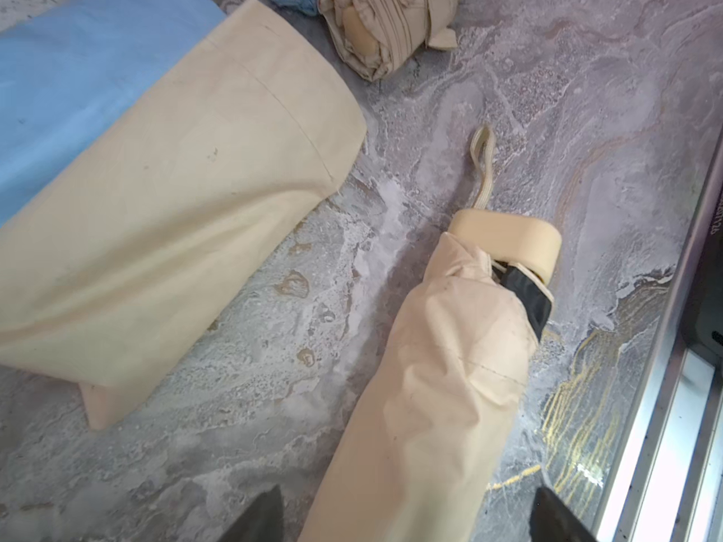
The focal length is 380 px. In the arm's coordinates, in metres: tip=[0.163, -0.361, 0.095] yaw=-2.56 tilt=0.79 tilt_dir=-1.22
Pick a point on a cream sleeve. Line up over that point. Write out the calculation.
Cream sleeve: at (415, 429)
Where the gripper would land: (383, 483)
Offset right in the picture ≈ 0.012 m
Offset up in the picture ≈ 0.016 m
Picture right, in the arm's axes = (cos(yaw), sin(yaw)) = (cos(-2.56), sin(-2.56)) = (-0.836, -0.549)
Picture up, in the arm's axes = (-sin(yaw), cos(yaw)) = (0.549, -0.836)
Move = offset right * picture right + offset up * picture up = 0.012 * (-0.836, -0.549) + 0.016 * (0.549, -0.836) = (-0.001, -0.020) m
New position = tip + move = (0.163, -0.361) + (-0.001, -0.020) = (0.162, -0.381) m
Distance to move = sqrt((-0.001)^2 + (-0.020)^2) = 0.02002 m
Already lined up (within 0.02 m)? 0.02002 >= 0.02, so no
